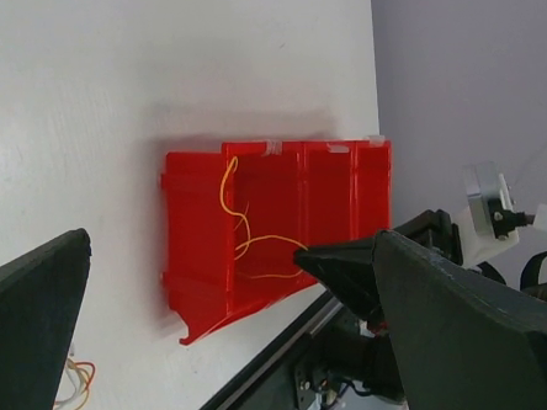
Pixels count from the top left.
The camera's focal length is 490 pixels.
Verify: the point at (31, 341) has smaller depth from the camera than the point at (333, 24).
Yes

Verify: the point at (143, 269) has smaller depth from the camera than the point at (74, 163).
No

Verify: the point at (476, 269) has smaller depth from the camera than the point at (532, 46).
Yes

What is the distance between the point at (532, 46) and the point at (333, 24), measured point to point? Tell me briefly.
Looks like 31 cm.

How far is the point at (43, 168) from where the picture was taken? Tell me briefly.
Somewhere near 33 cm.

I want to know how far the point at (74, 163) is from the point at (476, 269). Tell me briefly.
Approximately 31 cm.

